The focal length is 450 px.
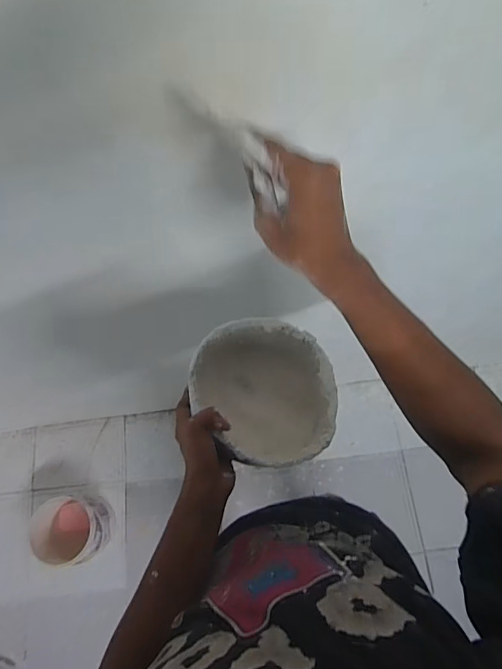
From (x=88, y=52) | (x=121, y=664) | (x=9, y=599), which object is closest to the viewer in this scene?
(x=121, y=664)

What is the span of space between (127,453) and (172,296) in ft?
1.710

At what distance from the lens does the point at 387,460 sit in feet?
4.277

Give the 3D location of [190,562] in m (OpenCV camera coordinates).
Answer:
(-0.063, 0.238, 0.471)

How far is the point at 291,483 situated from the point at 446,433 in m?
1.035

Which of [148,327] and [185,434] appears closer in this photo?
[185,434]

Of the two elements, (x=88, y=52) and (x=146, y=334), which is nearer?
(x=88, y=52)

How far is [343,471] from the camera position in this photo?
1.368 metres

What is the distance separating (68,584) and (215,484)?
113.1cm

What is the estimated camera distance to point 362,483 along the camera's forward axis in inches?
51.98

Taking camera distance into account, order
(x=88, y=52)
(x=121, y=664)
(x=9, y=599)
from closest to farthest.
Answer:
(x=121, y=664) → (x=88, y=52) → (x=9, y=599)

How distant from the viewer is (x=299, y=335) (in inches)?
23.63

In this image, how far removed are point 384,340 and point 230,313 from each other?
3.428 ft

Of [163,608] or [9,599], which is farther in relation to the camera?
[9,599]

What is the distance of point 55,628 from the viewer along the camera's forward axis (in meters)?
1.289

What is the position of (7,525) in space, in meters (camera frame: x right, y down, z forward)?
(-0.737, 0.580, 1.365)

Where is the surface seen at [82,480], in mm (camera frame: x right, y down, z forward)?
(-525, 455, 1403)

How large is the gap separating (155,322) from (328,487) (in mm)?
723

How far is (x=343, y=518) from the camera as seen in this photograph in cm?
53.3

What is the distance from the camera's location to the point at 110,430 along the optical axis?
56.84 inches

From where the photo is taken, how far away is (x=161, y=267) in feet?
4.378

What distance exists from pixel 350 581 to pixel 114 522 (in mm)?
1239

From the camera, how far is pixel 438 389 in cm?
39.1
